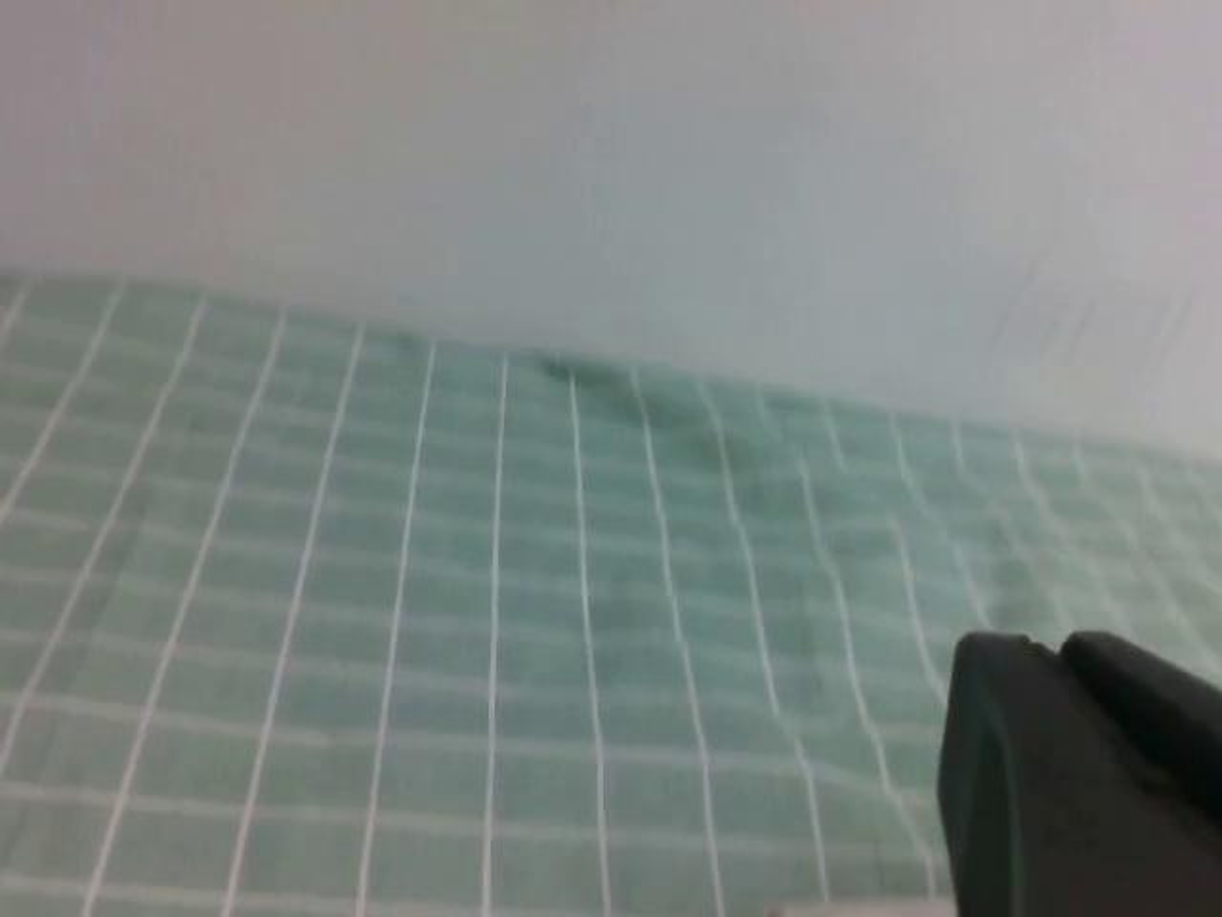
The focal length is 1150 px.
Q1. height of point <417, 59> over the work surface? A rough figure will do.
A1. roughly 7 inches

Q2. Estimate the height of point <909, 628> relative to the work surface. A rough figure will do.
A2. roughly 0 inches

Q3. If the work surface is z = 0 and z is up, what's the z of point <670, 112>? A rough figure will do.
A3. roughly 7 inches

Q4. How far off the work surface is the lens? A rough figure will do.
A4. roughly 16 inches

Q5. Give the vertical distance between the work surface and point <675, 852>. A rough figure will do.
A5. roughly 0 inches

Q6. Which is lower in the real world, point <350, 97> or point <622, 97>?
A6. point <350, 97>

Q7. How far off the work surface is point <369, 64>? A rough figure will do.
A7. roughly 7 inches

